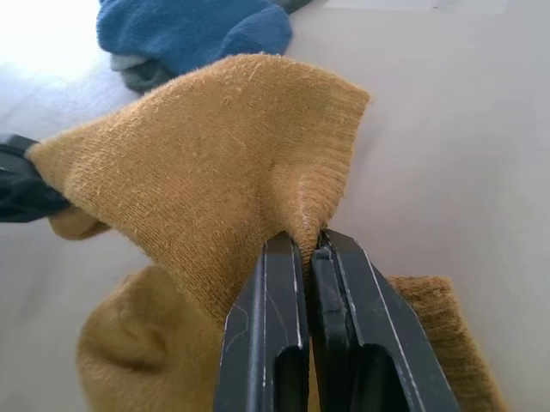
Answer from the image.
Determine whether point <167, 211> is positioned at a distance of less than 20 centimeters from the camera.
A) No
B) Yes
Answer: B
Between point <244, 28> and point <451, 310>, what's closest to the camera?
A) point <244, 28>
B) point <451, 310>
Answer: B
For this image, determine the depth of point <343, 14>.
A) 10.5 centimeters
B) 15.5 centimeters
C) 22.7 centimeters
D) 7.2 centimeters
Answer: C
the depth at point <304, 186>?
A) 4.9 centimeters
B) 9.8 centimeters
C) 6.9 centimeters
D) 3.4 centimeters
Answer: B
